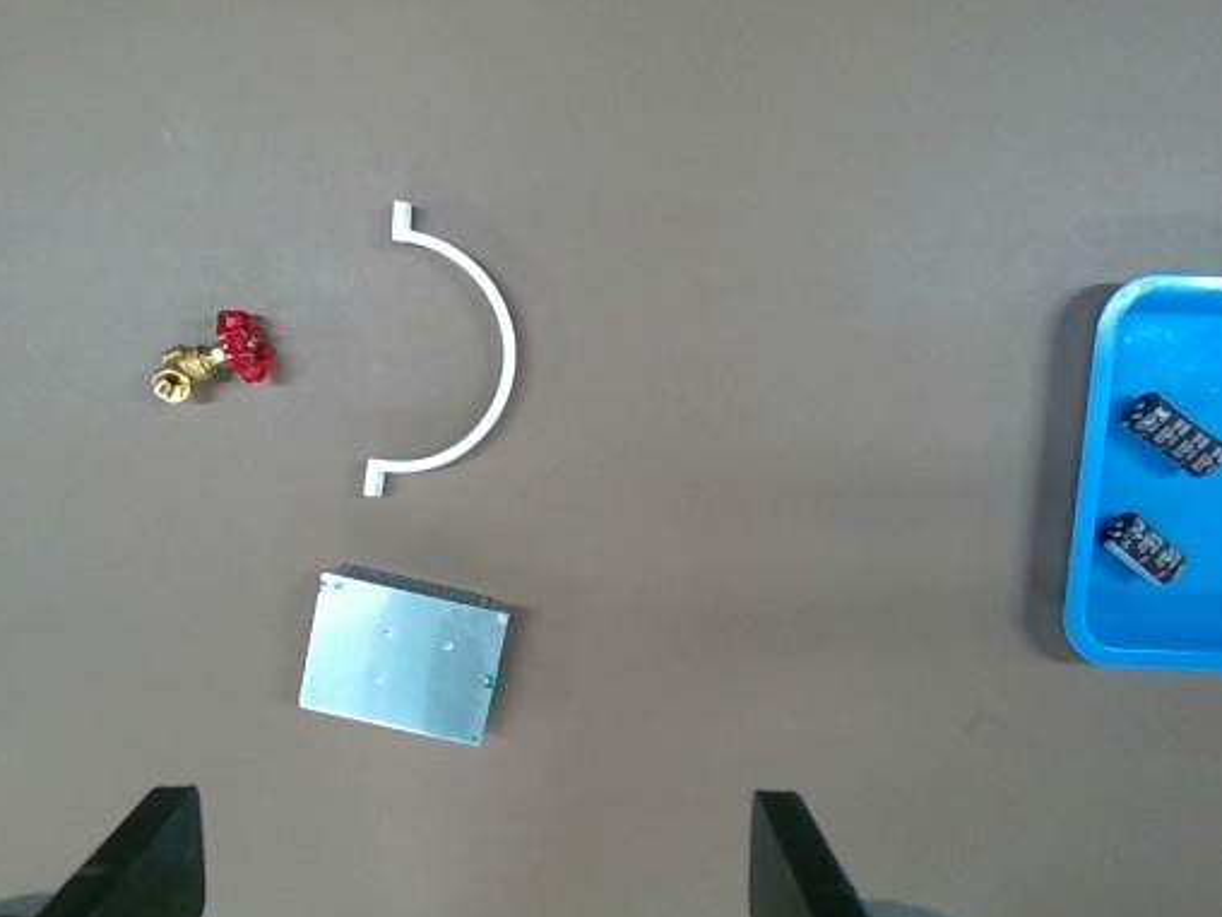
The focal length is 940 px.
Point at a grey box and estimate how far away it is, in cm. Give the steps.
Position in the image: (407, 648)
Edges: (311, 632), (496, 674)
Size in pixels = √((496 - 311)² + (674 - 632)²) = 190 px
Physical size ≈ 13.0 cm
Depth = focal length × physical size / size in pixels = 940 × 13.0 / 190 = 64.3 cm
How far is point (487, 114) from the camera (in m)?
0.621
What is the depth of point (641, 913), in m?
0.697
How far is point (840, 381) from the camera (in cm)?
63.8
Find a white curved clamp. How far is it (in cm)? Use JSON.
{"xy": [378, 468], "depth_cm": 63.5}
